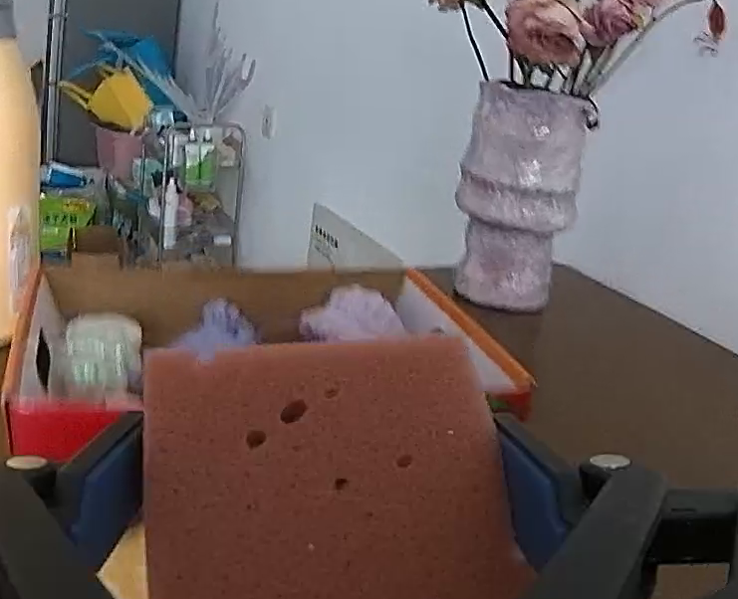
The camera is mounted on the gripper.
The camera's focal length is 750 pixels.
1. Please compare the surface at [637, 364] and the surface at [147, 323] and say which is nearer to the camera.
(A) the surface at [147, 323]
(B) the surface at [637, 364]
A
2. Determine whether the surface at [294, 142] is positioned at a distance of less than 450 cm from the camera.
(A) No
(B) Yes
B
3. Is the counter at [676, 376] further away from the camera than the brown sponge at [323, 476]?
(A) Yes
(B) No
A
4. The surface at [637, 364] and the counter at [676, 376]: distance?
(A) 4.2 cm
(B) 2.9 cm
A
